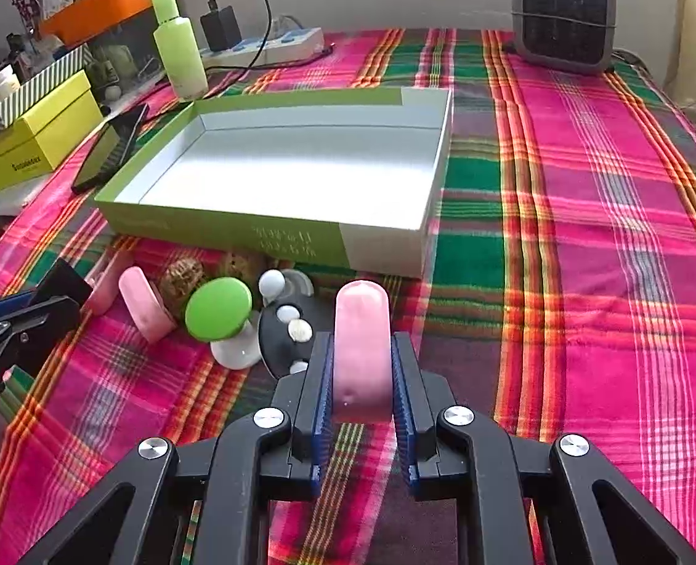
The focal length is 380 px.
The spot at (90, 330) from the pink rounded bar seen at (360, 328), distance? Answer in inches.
7.7 in

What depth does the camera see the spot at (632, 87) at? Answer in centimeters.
29.0 cm

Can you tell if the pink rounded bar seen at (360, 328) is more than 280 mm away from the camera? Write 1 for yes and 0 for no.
0

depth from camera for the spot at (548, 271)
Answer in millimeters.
176 mm

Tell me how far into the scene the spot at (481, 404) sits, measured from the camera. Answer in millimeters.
145 mm

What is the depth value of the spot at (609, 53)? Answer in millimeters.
277 mm

